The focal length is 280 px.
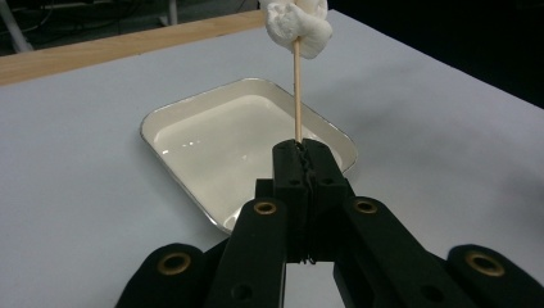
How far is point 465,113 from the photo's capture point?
1.190ft

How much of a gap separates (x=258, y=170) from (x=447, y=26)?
0.828m

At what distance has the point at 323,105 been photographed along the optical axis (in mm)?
325

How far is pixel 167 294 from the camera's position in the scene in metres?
0.050

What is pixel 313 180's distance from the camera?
83mm

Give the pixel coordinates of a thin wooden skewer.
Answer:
(297, 96)

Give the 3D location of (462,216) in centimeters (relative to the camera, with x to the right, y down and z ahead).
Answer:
(16.8, 5.4, 24.3)

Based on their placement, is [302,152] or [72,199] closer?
[302,152]

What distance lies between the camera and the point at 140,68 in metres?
0.321

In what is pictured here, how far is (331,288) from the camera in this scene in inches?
7.22

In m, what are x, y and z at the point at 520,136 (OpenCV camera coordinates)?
(0.309, -0.022, 0.344)

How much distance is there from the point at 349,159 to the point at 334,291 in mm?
116

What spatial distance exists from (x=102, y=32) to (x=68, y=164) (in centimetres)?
172.3

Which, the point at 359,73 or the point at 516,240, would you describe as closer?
the point at 516,240

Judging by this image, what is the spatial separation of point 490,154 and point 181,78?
36.0 cm

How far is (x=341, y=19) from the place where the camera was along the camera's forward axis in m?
0.527

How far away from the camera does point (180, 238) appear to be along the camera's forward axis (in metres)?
0.191

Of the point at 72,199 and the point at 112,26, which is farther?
the point at 112,26
